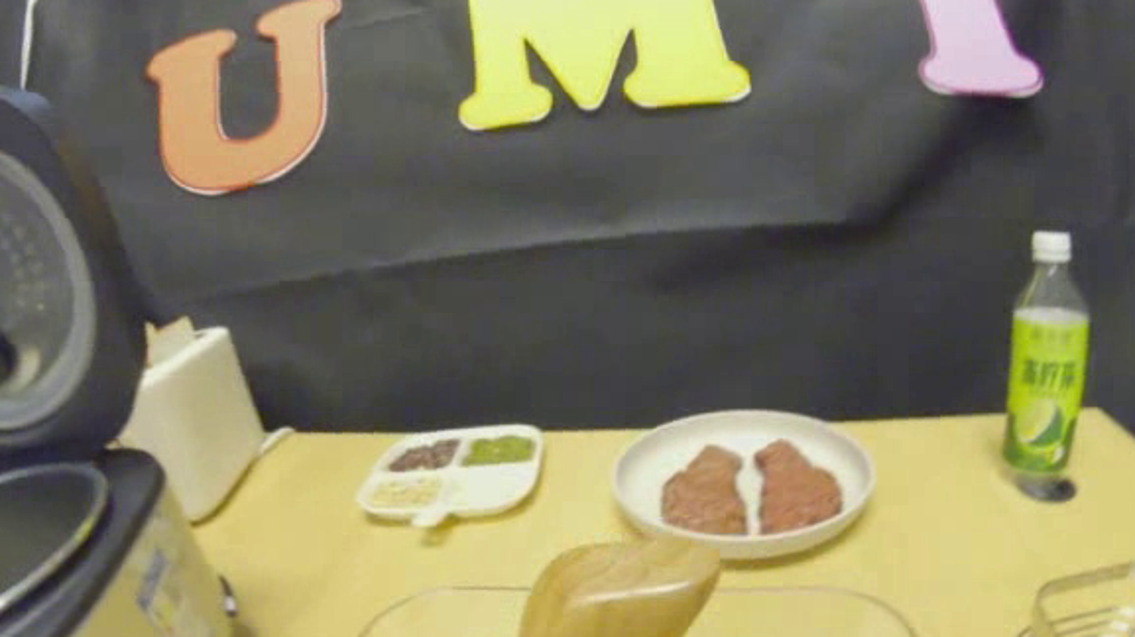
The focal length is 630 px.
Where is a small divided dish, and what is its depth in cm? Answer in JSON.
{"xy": [453, 470], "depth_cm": 58.3}
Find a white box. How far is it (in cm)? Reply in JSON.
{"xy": [191, 413], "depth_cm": 54.5}
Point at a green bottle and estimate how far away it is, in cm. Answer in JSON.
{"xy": [1043, 360], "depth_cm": 38.6}
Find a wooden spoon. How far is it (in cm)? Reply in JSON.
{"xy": [606, 624], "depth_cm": 9.7}
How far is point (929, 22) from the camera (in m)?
0.54
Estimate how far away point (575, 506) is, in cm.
52.1
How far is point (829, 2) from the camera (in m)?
0.57
